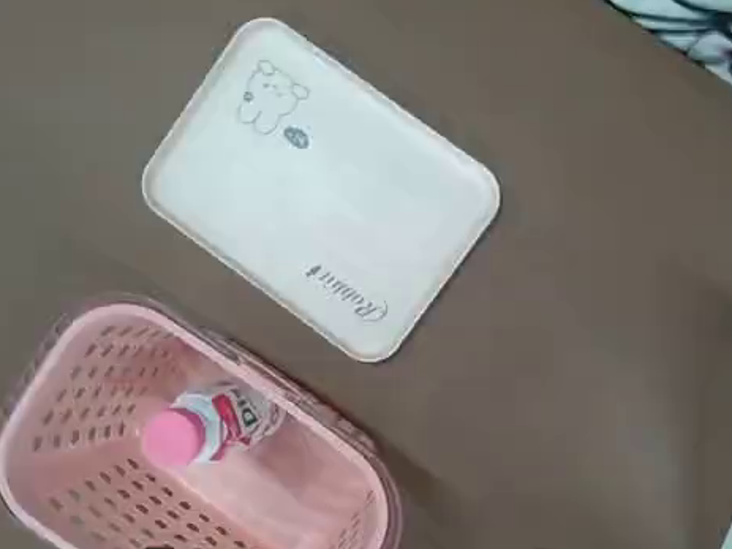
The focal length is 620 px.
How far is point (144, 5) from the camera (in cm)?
60.6
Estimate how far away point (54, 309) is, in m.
0.626
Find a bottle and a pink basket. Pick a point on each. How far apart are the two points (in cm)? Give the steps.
Bottle: pixel (222, 418), depth ≈ 45.4 cm
Pink basket: pixel (282, 529), depth ≈ 61.7 cm
Gap in the image plane ≈ 12.8 cm
Depth gap = 61.7 − 45.4 = 16.3 cm
Straight-line distance = √(gap in the image plane² + depth gap²) = √(12.8² + 16.3²) = 20.7 cm
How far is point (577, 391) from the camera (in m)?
0.592
